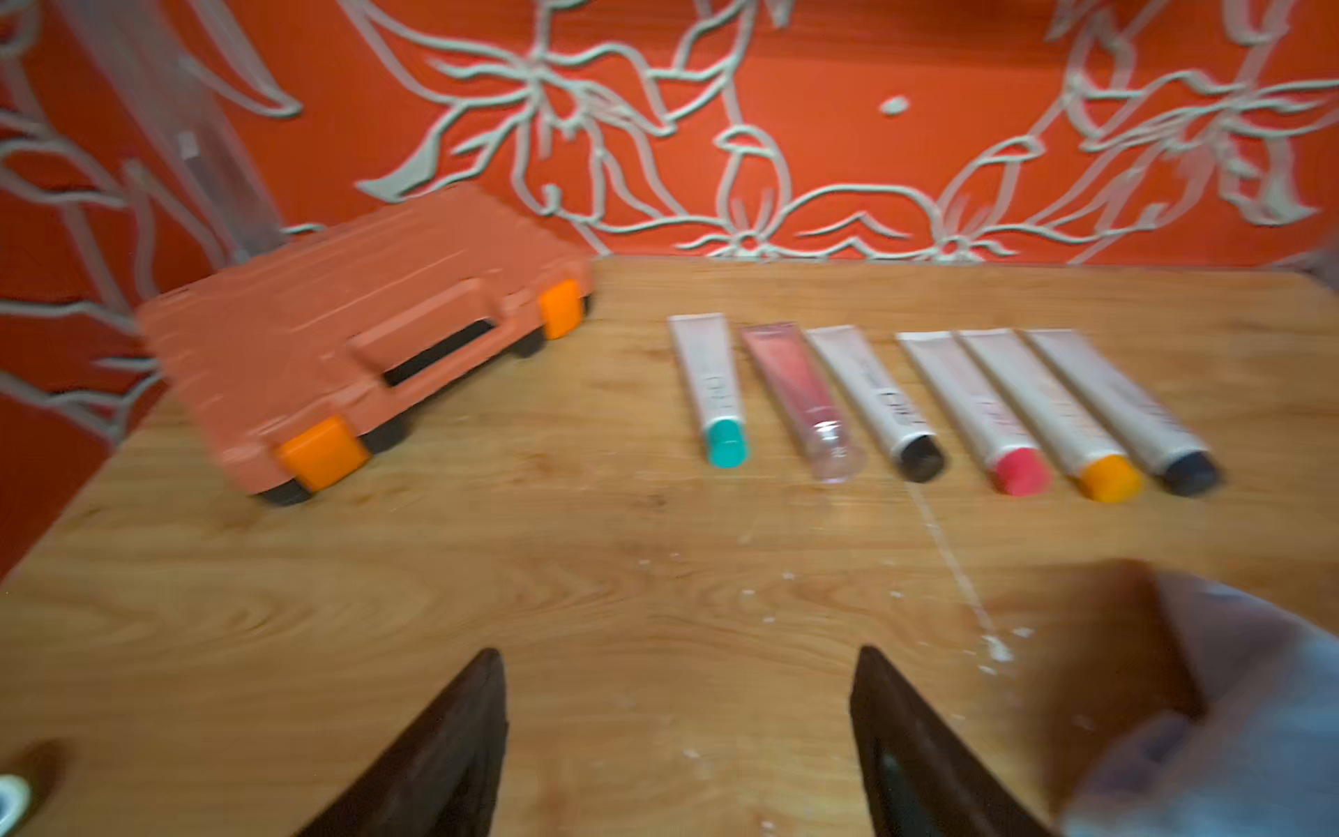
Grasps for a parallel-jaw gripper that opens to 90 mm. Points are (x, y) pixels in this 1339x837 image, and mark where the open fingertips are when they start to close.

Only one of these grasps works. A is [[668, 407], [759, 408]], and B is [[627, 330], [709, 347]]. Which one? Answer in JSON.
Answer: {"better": "A", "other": "finger_hits_object"}

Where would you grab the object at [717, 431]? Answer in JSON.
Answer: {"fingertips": [[672, 385], [747, 382]]}

